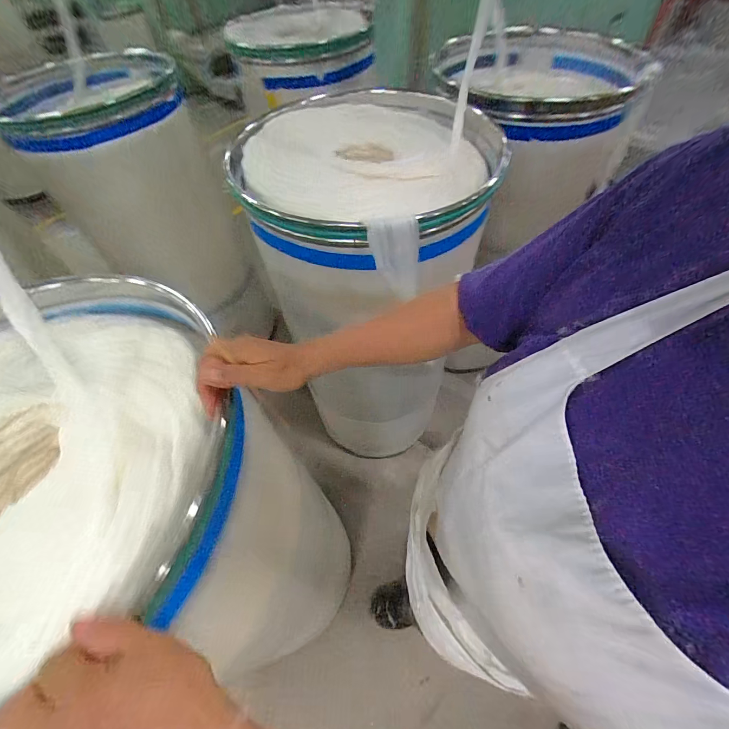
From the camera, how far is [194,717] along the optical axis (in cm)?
20.5

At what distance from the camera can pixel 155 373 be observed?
1.398 ft

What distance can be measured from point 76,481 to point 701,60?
147.9 centimetres

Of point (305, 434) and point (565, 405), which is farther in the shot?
point (305, 434)

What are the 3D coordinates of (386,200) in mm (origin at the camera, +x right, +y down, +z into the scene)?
(39, -295, 606)

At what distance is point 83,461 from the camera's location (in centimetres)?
37.2

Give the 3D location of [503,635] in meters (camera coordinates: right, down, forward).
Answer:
(0.104, 0.202, 0.252)

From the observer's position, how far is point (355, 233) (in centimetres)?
49.9

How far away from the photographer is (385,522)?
1179 mm

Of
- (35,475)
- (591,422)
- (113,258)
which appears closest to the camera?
(591,422)

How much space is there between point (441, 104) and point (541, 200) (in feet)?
1.250

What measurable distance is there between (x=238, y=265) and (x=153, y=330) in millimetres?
989

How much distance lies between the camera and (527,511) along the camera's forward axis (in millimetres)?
239

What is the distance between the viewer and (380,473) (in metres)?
1.320

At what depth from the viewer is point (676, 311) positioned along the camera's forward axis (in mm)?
185

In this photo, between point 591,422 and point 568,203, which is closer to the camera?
point 591,422

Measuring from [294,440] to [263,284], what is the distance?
27.32 inches

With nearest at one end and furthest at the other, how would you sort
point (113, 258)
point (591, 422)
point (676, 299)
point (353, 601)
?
point (676, 299), point (591, 422), point (353, 601), point (113, 258)

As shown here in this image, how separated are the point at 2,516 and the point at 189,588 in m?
0.224

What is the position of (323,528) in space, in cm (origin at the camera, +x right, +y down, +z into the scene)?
(-13.9, 54.8, 112.9)

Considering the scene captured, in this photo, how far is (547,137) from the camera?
79.1 centimetres

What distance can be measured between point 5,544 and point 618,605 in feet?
1.686

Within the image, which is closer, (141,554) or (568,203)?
(141,554)
